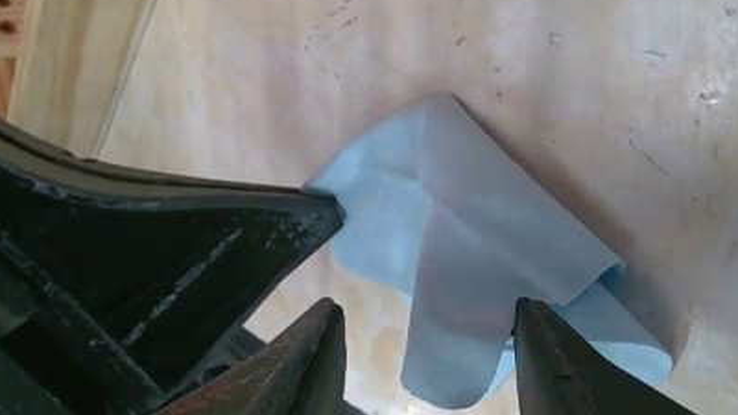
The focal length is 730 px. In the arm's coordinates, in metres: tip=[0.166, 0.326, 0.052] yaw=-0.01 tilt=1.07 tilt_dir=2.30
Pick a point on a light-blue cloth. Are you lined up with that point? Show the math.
Light-blue cloth: pixel (449, 225)
Going straight down, the gripper lands at: (500, 296)
Gap right in the picture ≈ -0.020 m
Gap up in the picture ≈ 0.013 m
Picture right, in the arm's axes = (cos(yaw), sin(yaw)) = (cos(-0.01), sin(-0.01)) = (1.000, -0.010)
Picture up, in the arm's axes = (-sin(yaw), cos(yaw)) = (0.010, 1.000)
Move = gap right · picture right + gap up · picture up = -0.020 · (1.000, -0.010) + 0.013 · (0.010, 1.000) = (-0.020, 0.013) m
Target = tip + move = (0.166, 0.326) + (-0.020, 0.013) = (0.146, 0.339) m
Distance to move = √((-0.020)² + 0.013²) = 0.024 m
Lined up (within 0.02 m)? 0.024 ≥ 0.02, so no
